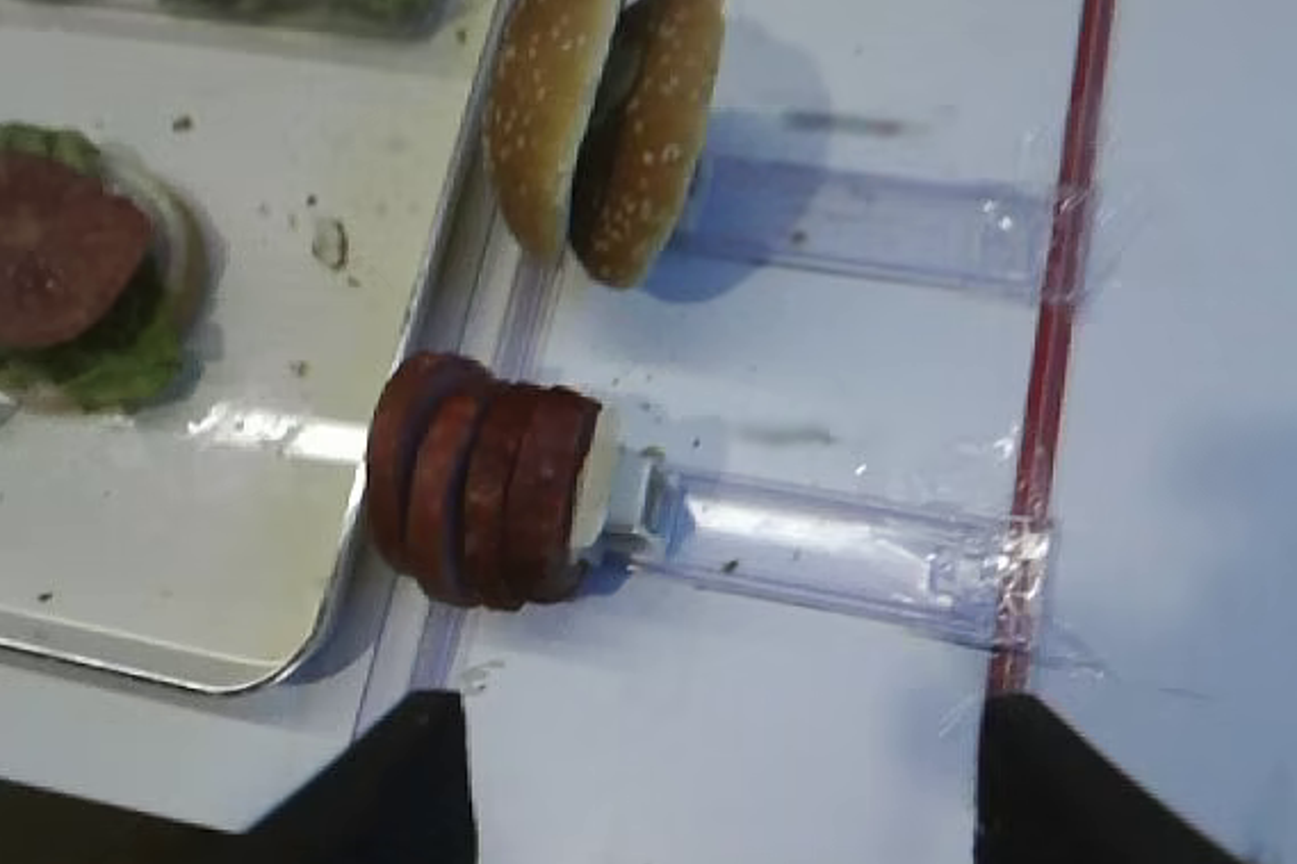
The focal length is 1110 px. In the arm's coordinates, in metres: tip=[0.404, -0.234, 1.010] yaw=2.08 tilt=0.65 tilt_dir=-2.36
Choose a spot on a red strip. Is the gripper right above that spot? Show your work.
Red strip: at (1092, 51)
Going straight down, the gripper lands at: (861, 761)
Gap right in the image ≈ 0.078 m
Gap up in the image ≈ 0.227 m
Image right, in the arm's axes = (cos(yaw), sin(yaw)) = (cos(2.08), sin(2.08)) = (-0.487, 0.873)
Image up, in the arm's axes = (-sin(yaw), cos(yaw)) = (-0.873, -0.487)
Move = gap right × image right + gap up × image up = 0.078 × (-0.487, 0.873) + 0.227 × (-0.873, -0.487) = (-0.236, -0.042) m
New position = tip + move = (0.404, -0.234) + (-0.236, -0.042) = (0.168, -0.276) m
Distance to move = √((-0.236)² + (-0.042)²) = 0.240 m
Lined up (within 0.02 m)? 0.240 ≥ 0.02, so no
